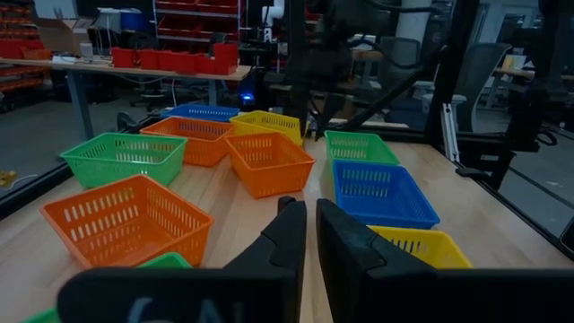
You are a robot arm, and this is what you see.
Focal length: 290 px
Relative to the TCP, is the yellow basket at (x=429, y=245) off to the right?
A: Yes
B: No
A
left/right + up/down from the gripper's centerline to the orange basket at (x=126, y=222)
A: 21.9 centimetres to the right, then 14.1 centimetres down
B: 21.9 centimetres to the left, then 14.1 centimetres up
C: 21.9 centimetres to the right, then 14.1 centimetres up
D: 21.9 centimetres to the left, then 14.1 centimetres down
D
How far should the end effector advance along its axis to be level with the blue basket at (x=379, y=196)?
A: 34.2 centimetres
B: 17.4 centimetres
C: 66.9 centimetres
A
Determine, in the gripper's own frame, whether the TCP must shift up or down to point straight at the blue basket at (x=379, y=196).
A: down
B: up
A
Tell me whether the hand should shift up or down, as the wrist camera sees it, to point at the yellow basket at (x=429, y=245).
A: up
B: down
B
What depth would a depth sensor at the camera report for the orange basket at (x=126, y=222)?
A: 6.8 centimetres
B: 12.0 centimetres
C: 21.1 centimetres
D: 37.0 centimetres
D
